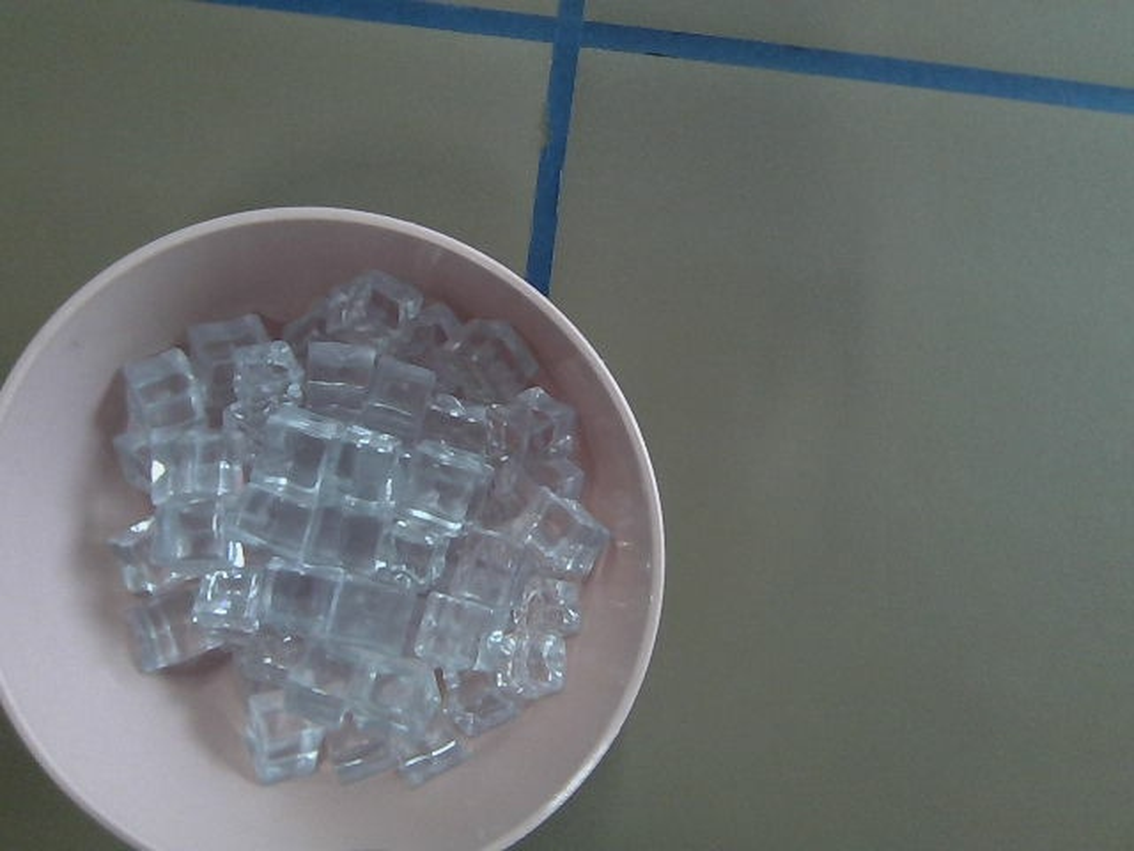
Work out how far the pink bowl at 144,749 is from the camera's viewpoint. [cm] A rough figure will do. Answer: 27 cm
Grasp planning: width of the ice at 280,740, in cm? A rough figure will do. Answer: 3 cm
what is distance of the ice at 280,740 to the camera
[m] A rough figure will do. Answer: 0.28 m
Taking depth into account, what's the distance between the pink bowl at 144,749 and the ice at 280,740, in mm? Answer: 42 mm
